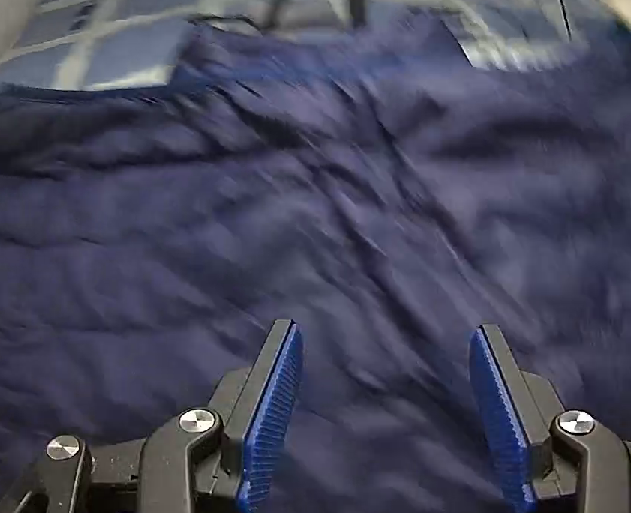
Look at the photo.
From the camera, how far is the spot at (146, 297)? No need to be exact.
=> 224 millimeters
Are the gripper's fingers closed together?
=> No, they are apart.
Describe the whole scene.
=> A large piece of dark navy, wrinkled fabric that looks like a garment is spread over most of the view. Two black gripper fingers with blue pads reach in from the bottom, held open. Behind the fabric, a blue and pale patterned surface shows along the top.
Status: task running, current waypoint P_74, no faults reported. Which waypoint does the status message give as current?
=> P_74
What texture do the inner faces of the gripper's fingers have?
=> They are covered in fine raised ridges.
